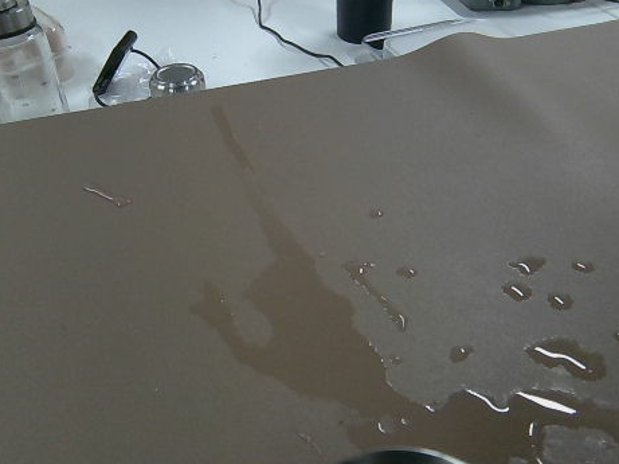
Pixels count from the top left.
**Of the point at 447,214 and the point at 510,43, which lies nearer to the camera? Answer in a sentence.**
The closer one is the point at 447,214.

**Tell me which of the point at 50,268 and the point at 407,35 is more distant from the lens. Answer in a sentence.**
The point at 407,35 is the more distant one.

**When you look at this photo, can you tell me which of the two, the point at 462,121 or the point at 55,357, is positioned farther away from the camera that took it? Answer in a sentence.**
It's the point at 462,121.

